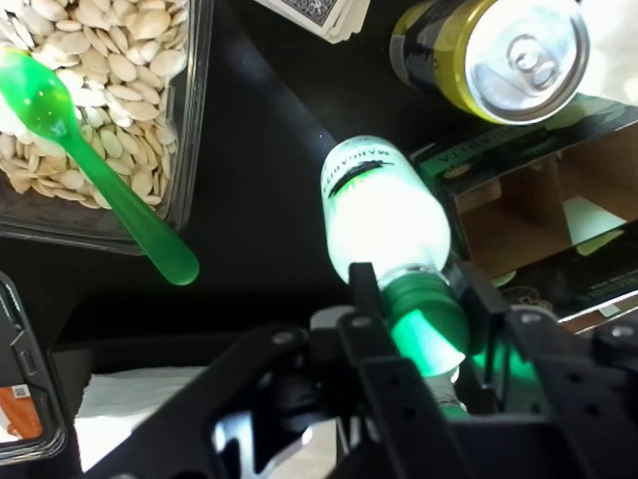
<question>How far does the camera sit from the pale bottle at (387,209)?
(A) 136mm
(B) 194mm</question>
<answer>B</answer>
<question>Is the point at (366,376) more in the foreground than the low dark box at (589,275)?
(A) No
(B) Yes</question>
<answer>B</answer>
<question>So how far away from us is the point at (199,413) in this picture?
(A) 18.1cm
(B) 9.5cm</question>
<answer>B</answer>
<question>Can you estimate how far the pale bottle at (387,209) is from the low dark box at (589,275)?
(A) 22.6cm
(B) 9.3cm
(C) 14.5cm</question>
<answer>C</answer>
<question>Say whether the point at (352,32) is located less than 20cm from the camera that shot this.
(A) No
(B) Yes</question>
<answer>A</answer>
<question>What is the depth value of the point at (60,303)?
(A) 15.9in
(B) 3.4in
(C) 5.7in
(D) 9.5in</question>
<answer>A</answer>
